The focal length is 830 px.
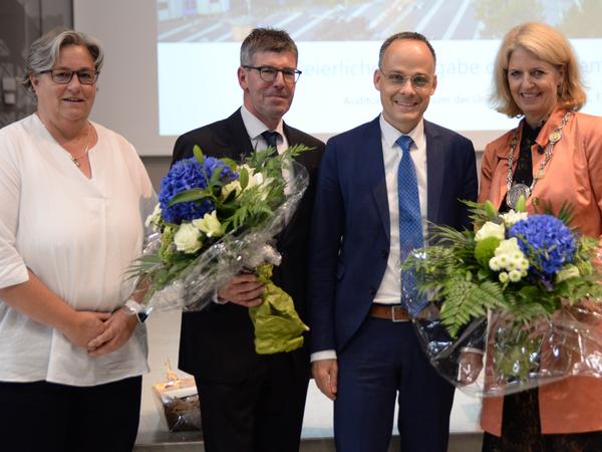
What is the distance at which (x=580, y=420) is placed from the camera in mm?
2219

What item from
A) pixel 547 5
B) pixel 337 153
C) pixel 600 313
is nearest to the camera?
pixel 600 313

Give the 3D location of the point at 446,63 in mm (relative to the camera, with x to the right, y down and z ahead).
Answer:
(1231, -1366, 6933)

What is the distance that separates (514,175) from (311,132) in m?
4.68

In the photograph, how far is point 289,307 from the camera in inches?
91.9

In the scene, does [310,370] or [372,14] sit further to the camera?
[372,14]

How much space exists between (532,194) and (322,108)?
15.5 ft

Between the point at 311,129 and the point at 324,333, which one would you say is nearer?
the point at 324,333

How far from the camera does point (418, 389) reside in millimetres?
2346

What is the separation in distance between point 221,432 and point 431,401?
0.63 metres

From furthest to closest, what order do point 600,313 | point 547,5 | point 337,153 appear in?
point 547,5, point 337,153, point 600,313

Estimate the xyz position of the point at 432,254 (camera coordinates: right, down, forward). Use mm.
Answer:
(333, 72, 2078)

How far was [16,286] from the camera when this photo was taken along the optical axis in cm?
223

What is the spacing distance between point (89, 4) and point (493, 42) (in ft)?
11.2

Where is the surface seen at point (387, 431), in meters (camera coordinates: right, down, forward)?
(0.25, 0.59, 2.38)

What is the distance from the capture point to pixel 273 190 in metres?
2.16

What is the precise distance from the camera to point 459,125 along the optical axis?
698cm

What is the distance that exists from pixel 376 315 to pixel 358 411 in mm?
275

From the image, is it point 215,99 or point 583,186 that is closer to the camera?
point 583,186

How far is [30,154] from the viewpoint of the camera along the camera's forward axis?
7.62 feet

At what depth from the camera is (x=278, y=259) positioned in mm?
2254

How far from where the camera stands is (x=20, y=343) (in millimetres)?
2303

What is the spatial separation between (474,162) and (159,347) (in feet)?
9.31
